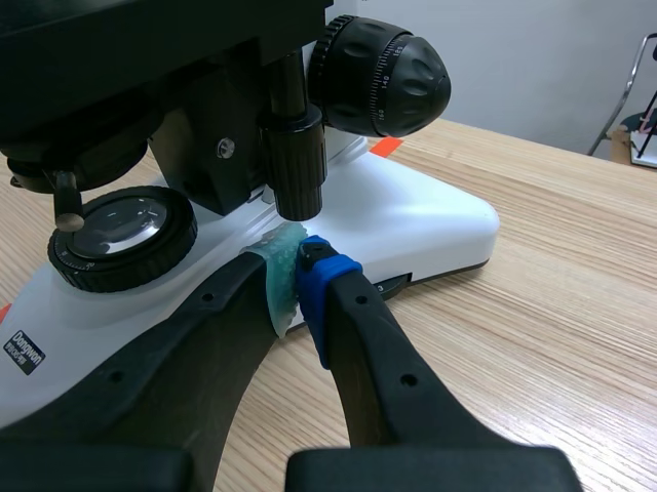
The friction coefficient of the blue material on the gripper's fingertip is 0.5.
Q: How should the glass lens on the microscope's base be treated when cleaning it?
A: Wipe gently with lens tissue.
Q: Give the depth of the stage knob located at column 292, row 169 relative to the camera. Tell me briefly.
A: Depth: 162 mm.
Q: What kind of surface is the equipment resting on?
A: A light wood-grain tabletop.
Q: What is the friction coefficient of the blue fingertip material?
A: The blue fingertip material has a friction coefficient of 0.5.
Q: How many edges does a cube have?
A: Twelve edges.
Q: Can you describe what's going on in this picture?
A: A black two-fingered gripper, with teal and blue material at its tips, is reaching toward a black knob on a microscope. The microscope has a white base with a round lens set into it, and a larger black dial with number markings sits nearby. Pale wood-grain surface and a plain grey wall fill most of the background.
